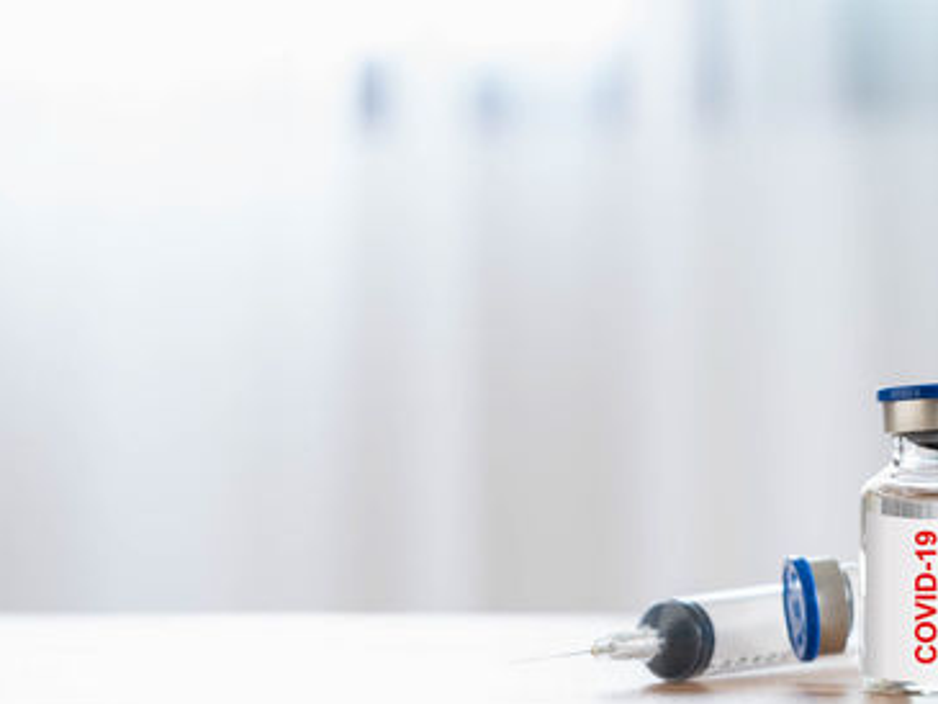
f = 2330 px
Q1. What is the distance between the camera and the glass vial at column 934, row 551?
A1. About 43.0 cm.

Q2. What's the range from the camera to the white label at column 936, row 599?
A2. Around 42.9 cm.

Q3. How far does the glass vial at column 934, row 551 sit from the blue vial cap at column 931, row 391?
A3. 2.9 cm

